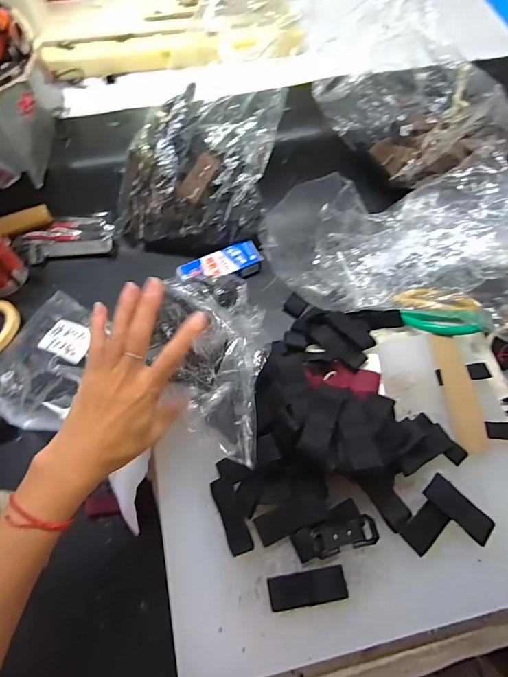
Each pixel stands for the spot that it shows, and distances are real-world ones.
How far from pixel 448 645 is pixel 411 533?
0.317 feet

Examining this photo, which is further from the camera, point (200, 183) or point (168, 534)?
point (200, 183)

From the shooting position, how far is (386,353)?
447 millimetres

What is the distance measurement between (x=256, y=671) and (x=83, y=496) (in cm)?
19.8

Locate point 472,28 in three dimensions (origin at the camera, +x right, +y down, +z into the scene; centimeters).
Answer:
(37.7, -53.4, 66.7)

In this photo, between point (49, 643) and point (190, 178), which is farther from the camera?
point (190, 178)

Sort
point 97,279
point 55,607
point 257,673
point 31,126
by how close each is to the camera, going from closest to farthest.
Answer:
1. point 257,673
2. point 55,607
3. point 31,126
4. point 97,279

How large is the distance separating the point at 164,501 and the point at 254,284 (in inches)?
11.64

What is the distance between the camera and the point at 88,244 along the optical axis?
53.4cm

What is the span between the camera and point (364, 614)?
32.6cm

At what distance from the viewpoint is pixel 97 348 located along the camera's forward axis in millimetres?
333

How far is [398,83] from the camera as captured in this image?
22.03 inches

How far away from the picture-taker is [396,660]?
33.1 cm

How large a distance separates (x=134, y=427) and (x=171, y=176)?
1.040 ft

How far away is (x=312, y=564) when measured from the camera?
347 mm

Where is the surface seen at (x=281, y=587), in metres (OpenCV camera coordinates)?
(0.023, 0.214, 0.333)

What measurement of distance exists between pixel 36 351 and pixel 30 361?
1.3 cm

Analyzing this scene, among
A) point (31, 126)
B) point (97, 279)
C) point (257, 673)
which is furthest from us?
point (97, 279)

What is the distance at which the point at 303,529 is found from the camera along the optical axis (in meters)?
0.35

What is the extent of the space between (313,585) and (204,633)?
9.8 centimetres

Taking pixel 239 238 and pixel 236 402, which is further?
pixel 239 238

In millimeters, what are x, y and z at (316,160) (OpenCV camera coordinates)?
(91, -260, 565)

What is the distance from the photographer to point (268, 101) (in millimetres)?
519
